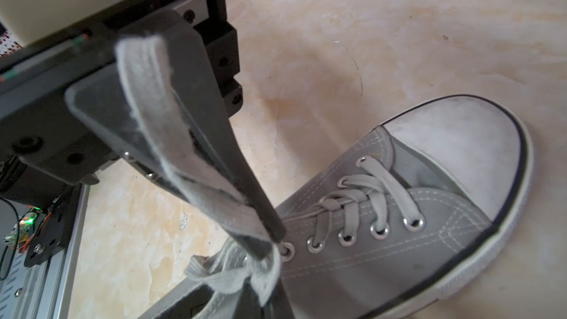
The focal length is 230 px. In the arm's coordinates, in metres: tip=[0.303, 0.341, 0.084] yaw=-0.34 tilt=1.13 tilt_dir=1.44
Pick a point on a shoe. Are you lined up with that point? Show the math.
Shoe: pixel (401, 221)
Going straight down, the gripper lands at: (303, 311)
Gap right in the image ≈ 0.064 m
Gap up in the image ≈ 0.030 m
Image right, in the arm's axes = (cos(yaw), sin(yaw)) = (cos(-0.34), sin(-0.34)) = (0.943, -0.333)
Image up, in the arm's axes = (-sin(yaw), cos(yaw)) = (0.333, 0.943)
Move = gap right · image right + gap up · image up = 0.064 · (0.943, -0.333) + 0.030 · (0.333, 0.943) = (0.070, 0.007) m
Target = tip + move = (0.303, 0.341) + (0.070, 0.007) = (0.373, 0.348) m
Distance to move = √(0.070² + 0.007²) = 0.070 m
Lined up (within 0.02 m)? 0.070 ≥ 0.02, so no
